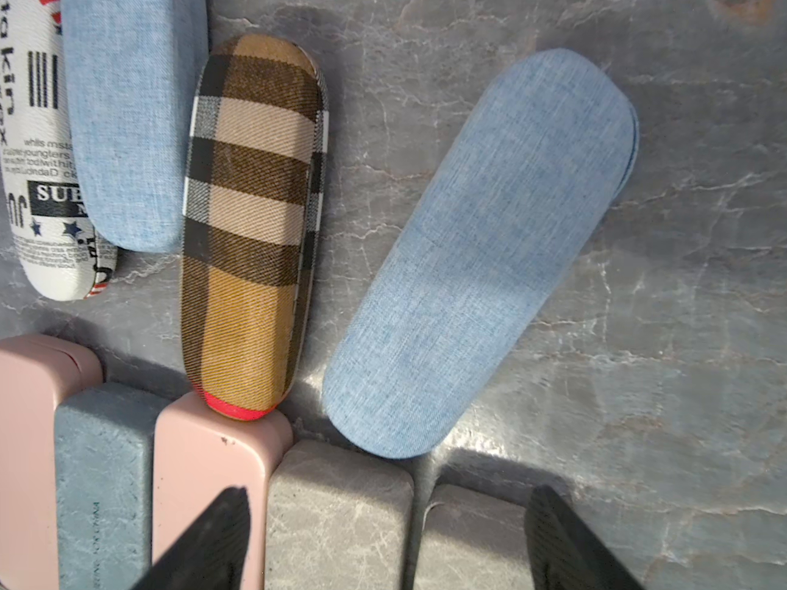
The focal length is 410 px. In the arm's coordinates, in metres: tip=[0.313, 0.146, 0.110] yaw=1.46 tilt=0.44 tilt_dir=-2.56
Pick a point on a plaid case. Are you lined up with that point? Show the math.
Plaid case: at (259, 104)
Going straight down, the gripper lands at: (435, 395)
Gap right in the image ≈ -0.069 m
Gap up in the image ≈ 0.105 m
Image right, in the arm's axes = (cos(yaw), sin(yaw)) = (cos(1.46), sin(1.46)) = (0.111, 0.994)
Image up, in the arm's axes = (-sin(yaw), cos(yaw)) = (-0.994, 0.111)
Move = gap right · image right + gap up · image up = -0.069 · (0.111, 0.994) + 0.105 · (-0.994, 0.111) = (-0.112, -0.057) m
Target = tip + move = (0.313, 0.146) + (-0.112, -0.057) = (0.201, 0.089) m
Length of the move = √((-0.112)² + (-0.057)²) = 0.126 m
Lined up (within 0.02 m)? 0.126 ≥ 0.02, so no
